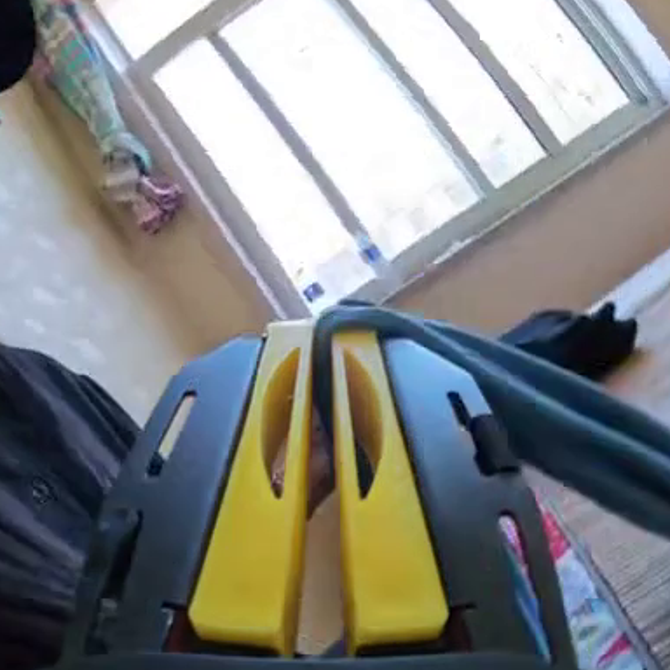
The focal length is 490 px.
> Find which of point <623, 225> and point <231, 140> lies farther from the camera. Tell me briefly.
Of point <623, 225> and point <231, 140>, the one sitting further away is point <231, 140>.
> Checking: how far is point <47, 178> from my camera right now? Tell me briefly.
Seen from the camera, point <47, 178> lies at a depth of 1.44m.
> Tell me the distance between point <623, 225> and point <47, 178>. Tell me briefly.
Point <47, 178> lies at a distance from point <623, 225> of about 2.00m.
